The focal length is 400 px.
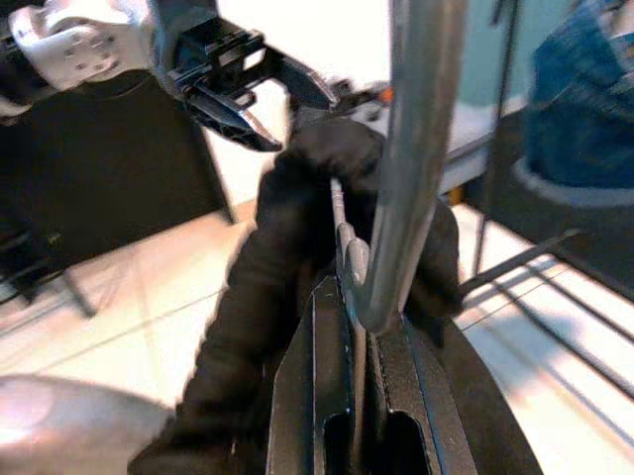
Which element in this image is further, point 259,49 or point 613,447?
point 613,447

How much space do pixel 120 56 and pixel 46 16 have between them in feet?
0.155

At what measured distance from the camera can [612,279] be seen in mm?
942

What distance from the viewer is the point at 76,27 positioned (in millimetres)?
272

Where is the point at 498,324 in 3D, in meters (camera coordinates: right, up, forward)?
(0.424, -0.210, 0.932)

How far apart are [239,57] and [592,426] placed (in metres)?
0.938

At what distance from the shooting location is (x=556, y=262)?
3.337 feet

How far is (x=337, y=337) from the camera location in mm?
75

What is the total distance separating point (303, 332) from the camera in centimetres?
7.8

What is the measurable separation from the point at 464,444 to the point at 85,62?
327 mm

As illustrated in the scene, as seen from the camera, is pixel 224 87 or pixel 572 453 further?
pixel 572 453

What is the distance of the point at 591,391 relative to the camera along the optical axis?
823mm

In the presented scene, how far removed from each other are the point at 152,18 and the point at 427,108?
0.820 ft

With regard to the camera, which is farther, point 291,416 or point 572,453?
point 572,453

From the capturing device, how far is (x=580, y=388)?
0.829 metres

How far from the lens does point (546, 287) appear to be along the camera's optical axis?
962mm

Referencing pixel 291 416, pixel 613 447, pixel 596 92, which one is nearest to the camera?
pixel 291 416

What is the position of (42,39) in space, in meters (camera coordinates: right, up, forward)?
(-0.181, 0.129, 0.266)

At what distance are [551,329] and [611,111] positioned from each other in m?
0.576

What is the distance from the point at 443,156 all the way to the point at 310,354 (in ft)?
0.136

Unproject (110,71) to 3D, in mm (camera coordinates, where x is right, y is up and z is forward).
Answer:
(-152, 120, 296)

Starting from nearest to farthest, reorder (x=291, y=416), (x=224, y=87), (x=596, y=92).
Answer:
(x=291, y=416)
(x=224, y=87)
(x=596, y=92)

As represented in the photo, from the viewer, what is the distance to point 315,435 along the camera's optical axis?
6.1 centimetres
